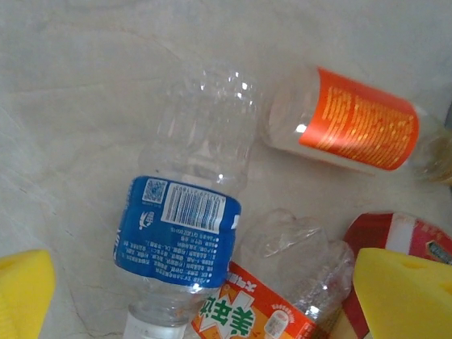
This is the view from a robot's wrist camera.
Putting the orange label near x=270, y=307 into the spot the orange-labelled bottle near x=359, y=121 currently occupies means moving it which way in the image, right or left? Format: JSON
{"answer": "right"}
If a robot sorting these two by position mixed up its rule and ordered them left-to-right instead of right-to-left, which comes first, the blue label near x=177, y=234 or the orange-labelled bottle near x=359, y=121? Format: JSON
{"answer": "the blue label"}
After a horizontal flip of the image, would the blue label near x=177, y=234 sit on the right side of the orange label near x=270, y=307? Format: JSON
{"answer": "yes"}
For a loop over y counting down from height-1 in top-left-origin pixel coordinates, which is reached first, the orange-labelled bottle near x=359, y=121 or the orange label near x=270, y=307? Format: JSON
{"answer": "the orange label"}
